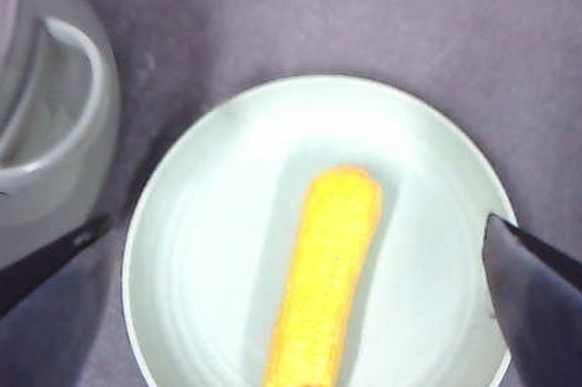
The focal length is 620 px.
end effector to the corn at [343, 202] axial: 0.154 metres
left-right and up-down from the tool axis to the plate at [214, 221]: 0.047 metres left; 0.110 metres down
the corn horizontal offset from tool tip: 0.021 metres right
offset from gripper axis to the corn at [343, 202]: 0.021 metres right; 0.081 metres down
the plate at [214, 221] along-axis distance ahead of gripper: 0.184 metres
